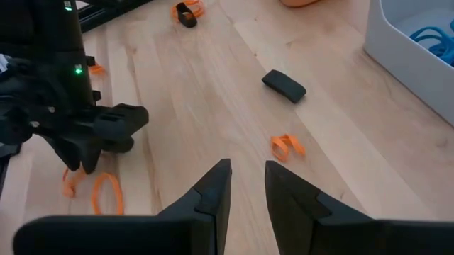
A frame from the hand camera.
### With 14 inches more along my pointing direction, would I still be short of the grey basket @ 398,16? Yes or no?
No

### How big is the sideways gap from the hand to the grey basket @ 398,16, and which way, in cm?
Right 20.8 centimeters

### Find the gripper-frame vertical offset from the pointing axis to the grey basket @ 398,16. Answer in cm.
Up 8.8 centimeters

